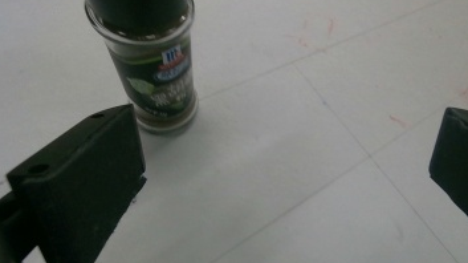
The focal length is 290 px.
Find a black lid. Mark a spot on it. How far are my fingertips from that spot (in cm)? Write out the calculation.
Where the fingertips would meet: at (281, 129), depth ≈ 10.8 cm
Black lid: at (139, 8), depth ≈ 10.4 cm
Ahead = object depth − fingertip depth = 10.4 − 10.8 = -0.4 cm
Right of the fingertips ≈ -5.2 cm
Down from the fingertips ≈ -4.4 cm
Total distance = √(ahead² + right² + down²) = √((-0.4)² + (-5.2)² + (-4.4)²) = 6.8 cm
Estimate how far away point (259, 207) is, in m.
0.167
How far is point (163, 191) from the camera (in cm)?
16.2
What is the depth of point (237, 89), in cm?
20.4
